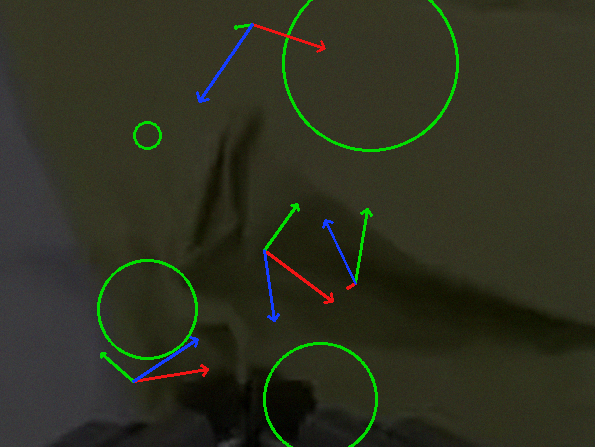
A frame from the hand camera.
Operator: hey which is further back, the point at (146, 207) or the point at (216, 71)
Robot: The point at (216, 71)
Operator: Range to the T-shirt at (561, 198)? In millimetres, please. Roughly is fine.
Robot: 353 millimeters
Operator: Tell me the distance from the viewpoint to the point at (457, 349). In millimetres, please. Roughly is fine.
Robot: 267 millimeters
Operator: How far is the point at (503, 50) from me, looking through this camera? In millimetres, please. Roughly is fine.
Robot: 431 millimeters
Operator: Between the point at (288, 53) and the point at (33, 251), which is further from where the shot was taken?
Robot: The point at (288, 53)
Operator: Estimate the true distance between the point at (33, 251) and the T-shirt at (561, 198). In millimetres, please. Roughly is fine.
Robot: 194 millimeters
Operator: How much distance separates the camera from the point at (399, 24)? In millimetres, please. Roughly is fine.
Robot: 426 millimeters
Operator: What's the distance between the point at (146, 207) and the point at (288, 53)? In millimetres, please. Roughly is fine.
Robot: 125 millimeters
